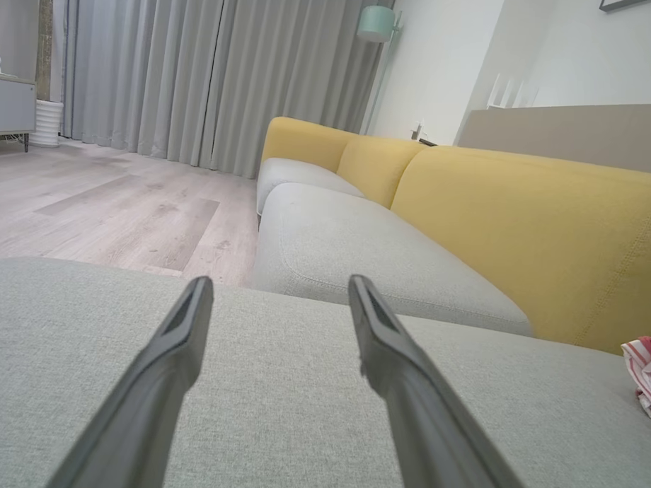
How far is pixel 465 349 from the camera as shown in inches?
16.97

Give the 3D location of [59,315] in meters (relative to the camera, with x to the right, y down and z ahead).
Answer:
(-0.239, 0.064, 0.277)

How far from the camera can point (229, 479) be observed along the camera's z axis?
187 millimetres

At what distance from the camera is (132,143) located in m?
3.261

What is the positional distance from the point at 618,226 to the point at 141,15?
3.774 meters

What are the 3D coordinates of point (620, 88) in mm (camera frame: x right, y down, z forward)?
(1085, -574, 1394)

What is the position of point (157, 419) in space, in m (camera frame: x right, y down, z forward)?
(-0.031, 0.033, 0.059)

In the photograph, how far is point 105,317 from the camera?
0.295 metres

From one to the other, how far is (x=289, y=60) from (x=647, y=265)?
333.1 centimetres

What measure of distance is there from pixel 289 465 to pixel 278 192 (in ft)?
4.214

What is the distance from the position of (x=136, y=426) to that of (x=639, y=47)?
1.886m

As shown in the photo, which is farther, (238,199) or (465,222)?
(238,199)

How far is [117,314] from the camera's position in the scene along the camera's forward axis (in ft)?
0.997

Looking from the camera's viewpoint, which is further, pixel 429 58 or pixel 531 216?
pixel 429 58

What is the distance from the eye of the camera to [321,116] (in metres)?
3.552

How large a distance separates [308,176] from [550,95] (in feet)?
3.942

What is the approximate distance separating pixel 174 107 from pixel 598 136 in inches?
128.50

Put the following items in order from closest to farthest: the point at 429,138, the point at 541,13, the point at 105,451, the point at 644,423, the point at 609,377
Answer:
the point at 105,451
the point at 644,423
the point at 609,377
the point at 541,13
the point at 429,138

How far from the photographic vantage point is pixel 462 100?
193.2cm

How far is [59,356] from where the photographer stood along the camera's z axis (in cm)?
23.1

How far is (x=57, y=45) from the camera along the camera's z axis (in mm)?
2855

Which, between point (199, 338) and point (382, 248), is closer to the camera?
point (199, 338)

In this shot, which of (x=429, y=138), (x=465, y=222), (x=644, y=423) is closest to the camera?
(x=644, y=423)
